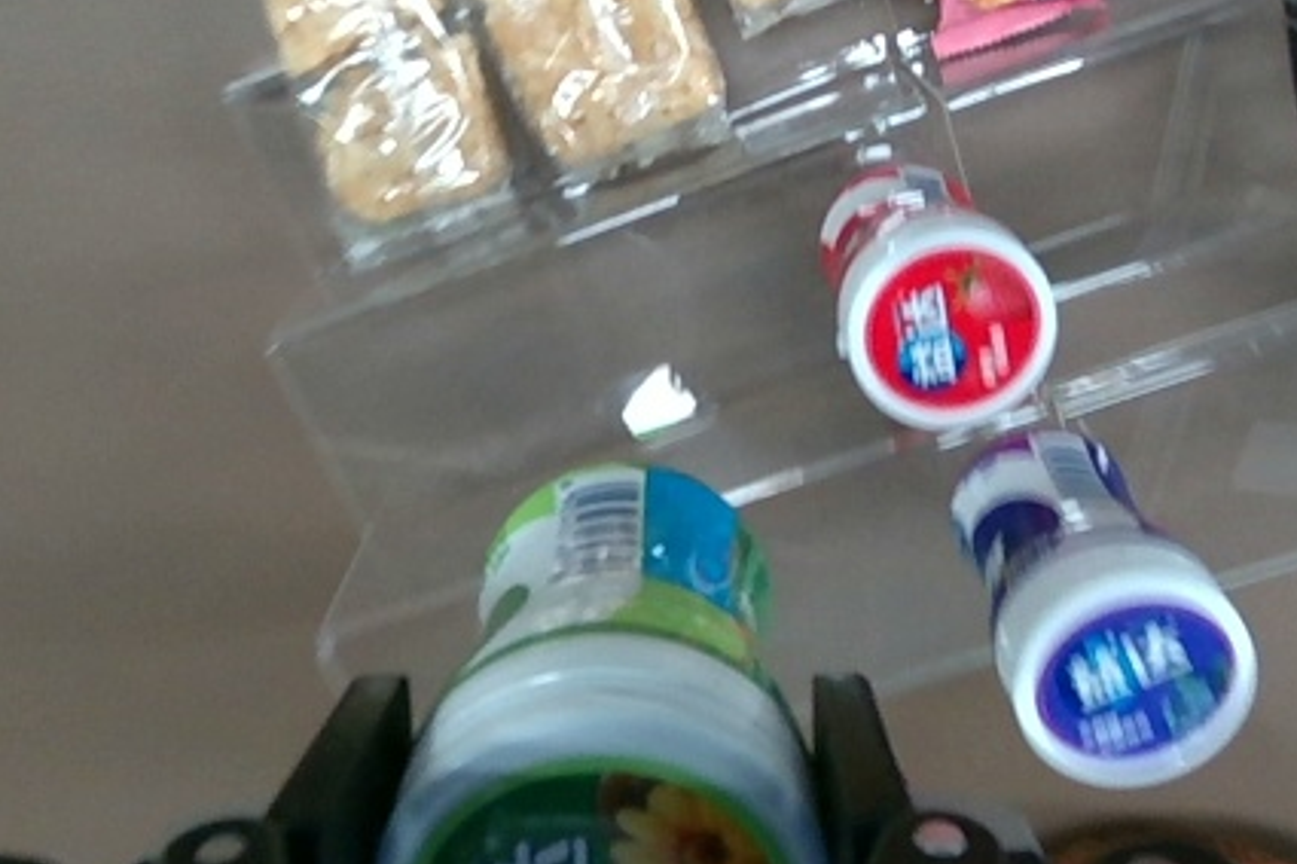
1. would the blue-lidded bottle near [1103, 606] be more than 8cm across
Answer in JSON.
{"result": false}
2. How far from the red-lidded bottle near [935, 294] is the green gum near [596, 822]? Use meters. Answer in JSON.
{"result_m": 0.193}
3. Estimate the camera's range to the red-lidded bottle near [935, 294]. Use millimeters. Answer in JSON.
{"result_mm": 300}
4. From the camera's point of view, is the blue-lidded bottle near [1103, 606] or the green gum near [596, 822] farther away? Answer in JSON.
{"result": "blue-lidded bottle"}
